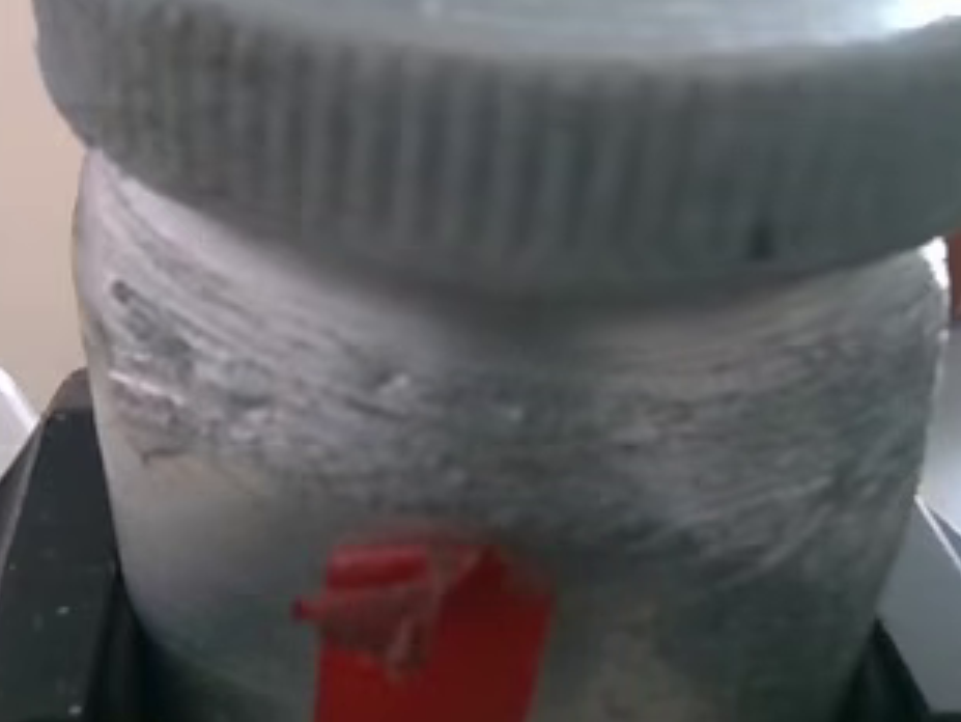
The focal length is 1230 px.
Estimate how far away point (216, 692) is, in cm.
6.2
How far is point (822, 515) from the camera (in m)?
0.057
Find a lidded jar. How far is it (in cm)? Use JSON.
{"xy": [505, 580], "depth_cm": 5.5}
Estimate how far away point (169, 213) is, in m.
0.056
